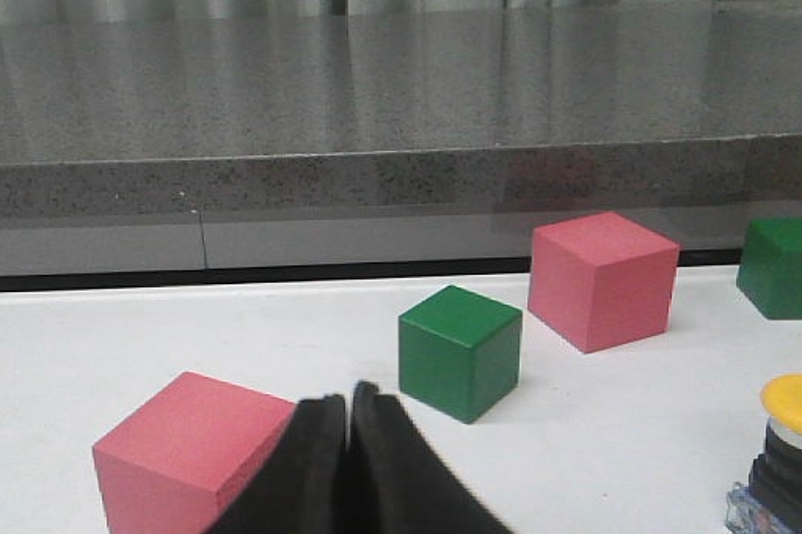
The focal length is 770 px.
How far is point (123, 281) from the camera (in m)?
0.572
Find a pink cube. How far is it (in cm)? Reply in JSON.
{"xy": [196, 462], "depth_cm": 29.9}
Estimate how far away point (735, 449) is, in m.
0.384
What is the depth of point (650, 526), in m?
0.343
